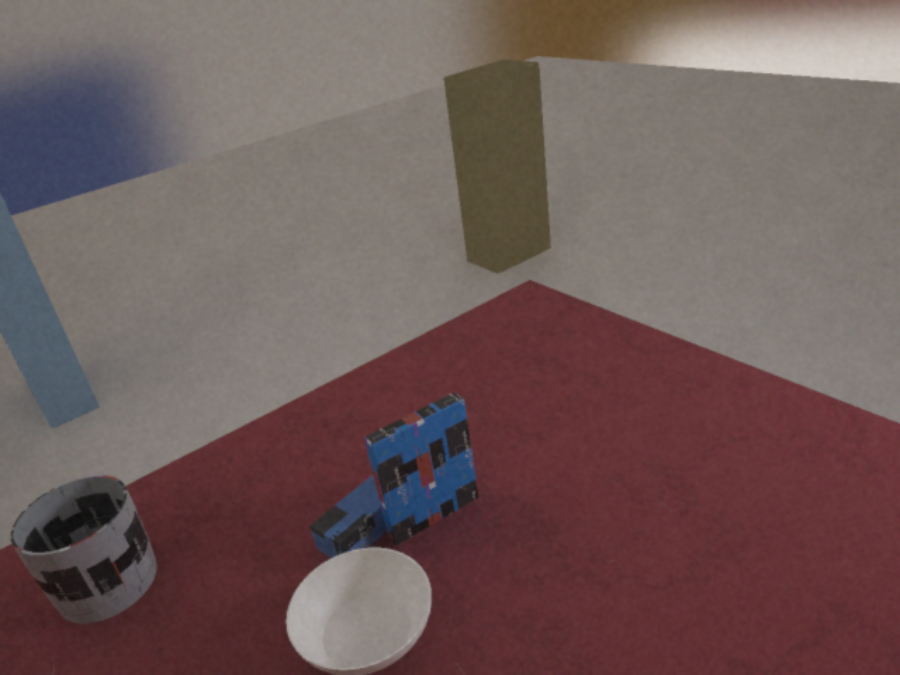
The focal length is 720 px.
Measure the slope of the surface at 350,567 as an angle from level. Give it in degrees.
62 deg.
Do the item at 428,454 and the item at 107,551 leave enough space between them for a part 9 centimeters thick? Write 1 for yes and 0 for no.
1
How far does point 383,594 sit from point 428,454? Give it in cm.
10 centimeters.
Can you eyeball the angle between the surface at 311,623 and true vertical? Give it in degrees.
41 deg.
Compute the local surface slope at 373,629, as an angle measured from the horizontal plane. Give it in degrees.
0 deg.
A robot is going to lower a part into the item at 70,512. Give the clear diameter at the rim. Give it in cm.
8 centimeters.
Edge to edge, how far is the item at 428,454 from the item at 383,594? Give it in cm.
3 centimeters.
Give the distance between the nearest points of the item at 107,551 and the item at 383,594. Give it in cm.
13 centimeters.
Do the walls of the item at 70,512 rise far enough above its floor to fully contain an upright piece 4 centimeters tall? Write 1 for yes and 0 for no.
1
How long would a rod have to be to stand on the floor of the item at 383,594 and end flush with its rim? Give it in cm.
3 centimeters.
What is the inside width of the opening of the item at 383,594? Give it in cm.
9 centimeters.
